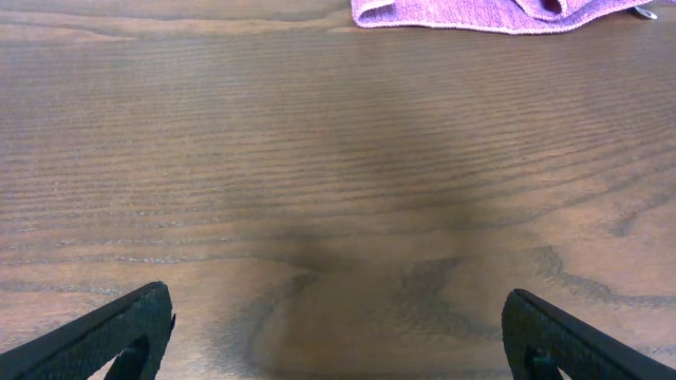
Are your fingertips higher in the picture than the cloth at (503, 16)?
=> no
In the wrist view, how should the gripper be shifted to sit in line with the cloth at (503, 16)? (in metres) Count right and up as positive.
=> (0.133, 0.084)
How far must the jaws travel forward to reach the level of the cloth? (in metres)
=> 0.233
